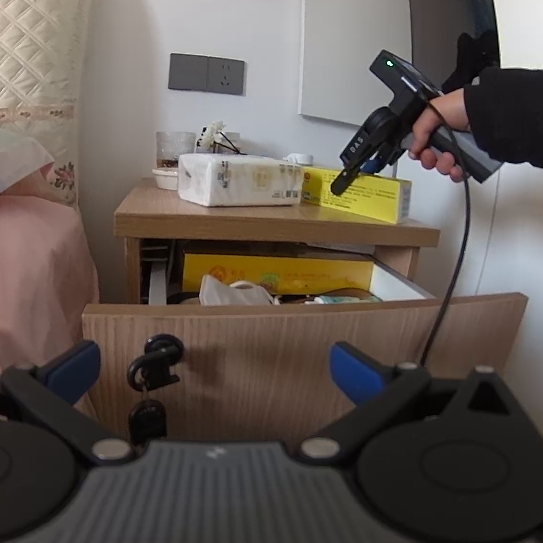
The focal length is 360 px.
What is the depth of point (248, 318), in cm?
20.9
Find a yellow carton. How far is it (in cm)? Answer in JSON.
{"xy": [383, 198], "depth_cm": 40.3}
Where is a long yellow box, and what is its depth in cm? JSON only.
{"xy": [282, 274], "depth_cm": 44.7}
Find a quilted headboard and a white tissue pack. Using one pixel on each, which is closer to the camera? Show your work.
Quilted headboard: at (15, 31), depth ~ 48.0 cm
White tissue pack: at (210, 179), depth ~ 38.2 cm
Comparison: 38.2 < 48.0
Closer: white tissue pack
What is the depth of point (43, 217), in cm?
45.6
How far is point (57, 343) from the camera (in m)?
0.309
